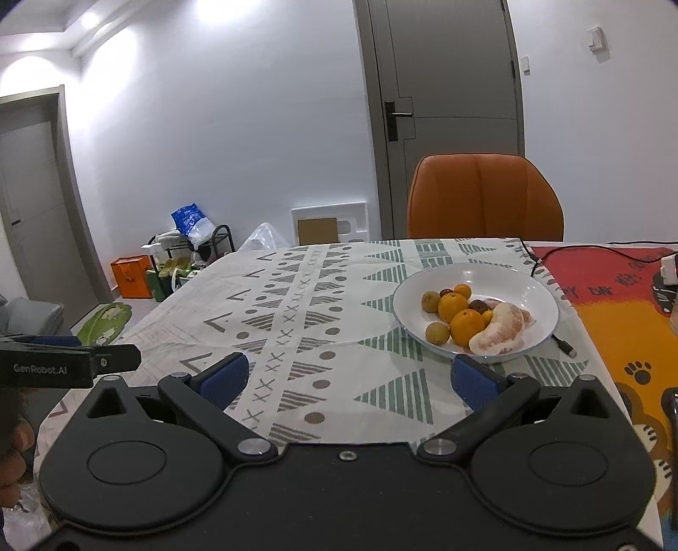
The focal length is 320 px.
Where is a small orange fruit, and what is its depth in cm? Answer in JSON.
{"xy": [467, 324], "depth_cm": 32.2}
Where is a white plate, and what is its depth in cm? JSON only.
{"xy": [490, 282], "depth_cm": 41.3}
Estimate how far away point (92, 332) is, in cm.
182.3
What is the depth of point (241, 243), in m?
2.043
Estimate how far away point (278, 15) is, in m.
1.356
